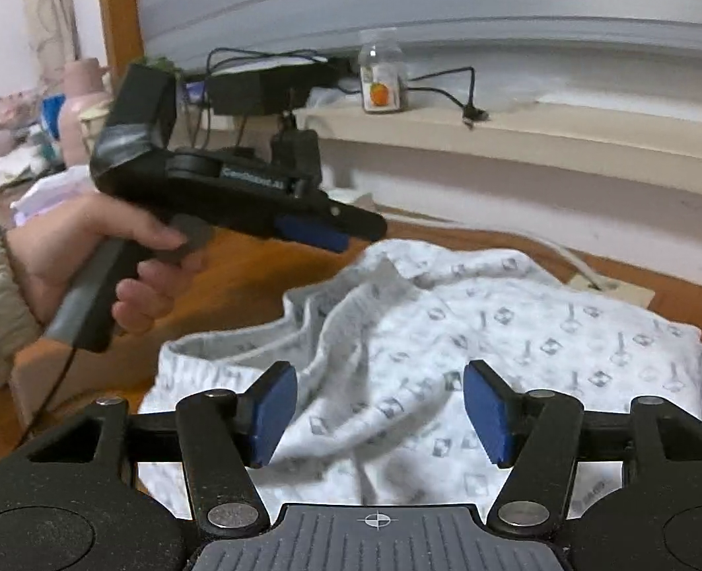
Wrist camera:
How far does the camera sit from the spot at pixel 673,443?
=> Approximately 2.9 inches.
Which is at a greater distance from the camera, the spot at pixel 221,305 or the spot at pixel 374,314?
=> The spot at pixel 221,305.
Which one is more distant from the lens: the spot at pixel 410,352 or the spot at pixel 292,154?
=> The spot at pixel 292,154.
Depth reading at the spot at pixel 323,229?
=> Approximately 12.1 inches.
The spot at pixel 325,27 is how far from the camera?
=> Approximately 23.4 inches.
